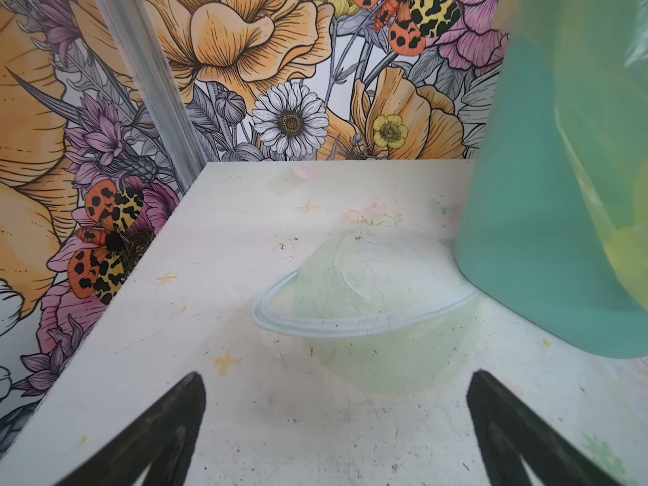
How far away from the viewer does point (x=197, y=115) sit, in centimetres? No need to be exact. 47
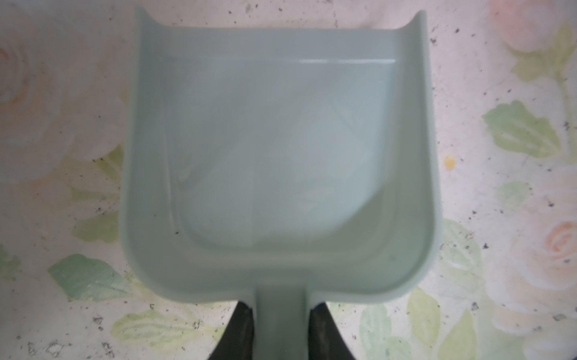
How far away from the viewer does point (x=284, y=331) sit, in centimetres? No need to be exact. 7
